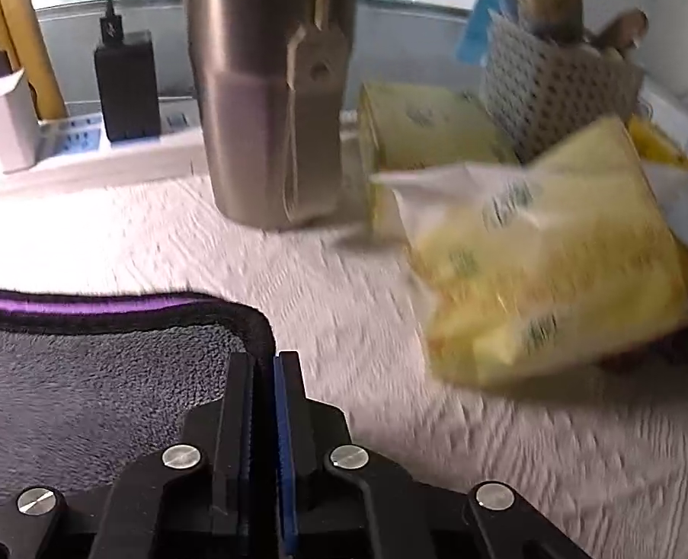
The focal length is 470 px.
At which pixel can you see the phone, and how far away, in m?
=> I'd need a view that shows the phone, and this one doesn't.
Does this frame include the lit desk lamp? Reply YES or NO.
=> NO.
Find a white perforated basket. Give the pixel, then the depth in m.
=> x=557, y=87, 0.261 meters
